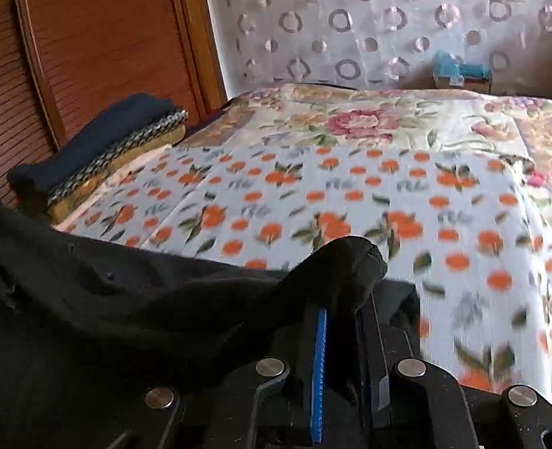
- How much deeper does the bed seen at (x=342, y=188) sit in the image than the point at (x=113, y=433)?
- 29.1 centimetres
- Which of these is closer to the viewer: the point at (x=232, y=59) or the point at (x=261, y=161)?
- The point at (x=261, y=161)
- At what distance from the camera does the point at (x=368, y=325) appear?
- 9.1 centimetres
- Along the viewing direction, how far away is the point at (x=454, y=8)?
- 152.1 centimetres
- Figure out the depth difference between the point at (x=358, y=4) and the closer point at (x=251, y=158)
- 126.7 centimetres
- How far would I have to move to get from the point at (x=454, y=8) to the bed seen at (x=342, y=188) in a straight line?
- 182.9 centimetres
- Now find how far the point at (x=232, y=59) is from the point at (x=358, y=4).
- 90.5 centimetres
